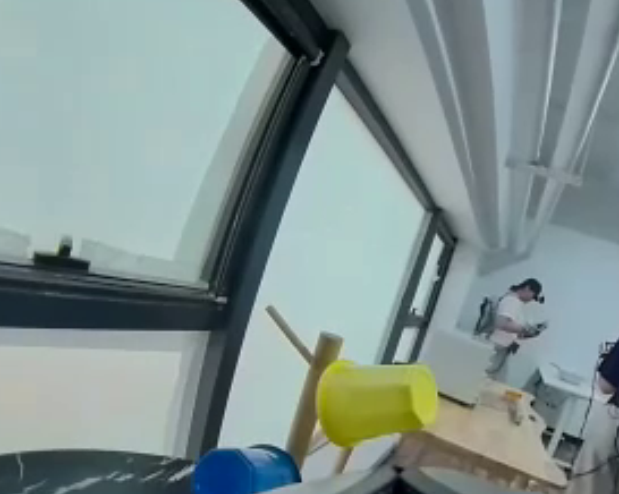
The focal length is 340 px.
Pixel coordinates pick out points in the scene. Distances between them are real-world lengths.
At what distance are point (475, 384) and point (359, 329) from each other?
89.2 cm

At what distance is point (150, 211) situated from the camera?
0.831m

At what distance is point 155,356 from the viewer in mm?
886

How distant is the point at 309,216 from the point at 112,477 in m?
1.044

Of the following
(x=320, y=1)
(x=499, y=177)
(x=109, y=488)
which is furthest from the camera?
(x=499, y=177)

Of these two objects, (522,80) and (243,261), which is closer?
(243,261)

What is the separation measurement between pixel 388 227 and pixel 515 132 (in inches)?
34.45

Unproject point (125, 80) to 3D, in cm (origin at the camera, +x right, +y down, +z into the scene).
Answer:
(-39.1, -35.0, 68.9)

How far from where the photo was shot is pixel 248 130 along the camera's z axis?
99.5cm

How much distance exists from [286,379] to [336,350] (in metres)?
1.264

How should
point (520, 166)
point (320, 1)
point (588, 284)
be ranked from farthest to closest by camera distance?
point (588, 284) → point (520, 166) → point (320, 1)

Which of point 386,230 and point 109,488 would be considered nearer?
point 109,488

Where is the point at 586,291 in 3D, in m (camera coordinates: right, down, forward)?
(3.210, 0.428, 3.135)

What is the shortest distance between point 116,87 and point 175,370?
0.729 m

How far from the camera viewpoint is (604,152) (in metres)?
2.885

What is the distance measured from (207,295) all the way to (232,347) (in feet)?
0.562

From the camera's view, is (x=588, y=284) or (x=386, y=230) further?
(x=588, y=284)

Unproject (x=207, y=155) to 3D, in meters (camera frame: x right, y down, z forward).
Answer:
(-0.269, -0.241, 0.917)

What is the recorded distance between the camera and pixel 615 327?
286.9 cm

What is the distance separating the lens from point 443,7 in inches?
37.55

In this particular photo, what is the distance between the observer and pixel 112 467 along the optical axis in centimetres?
45.6

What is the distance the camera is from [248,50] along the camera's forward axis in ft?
2.969

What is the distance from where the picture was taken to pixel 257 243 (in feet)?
3.193
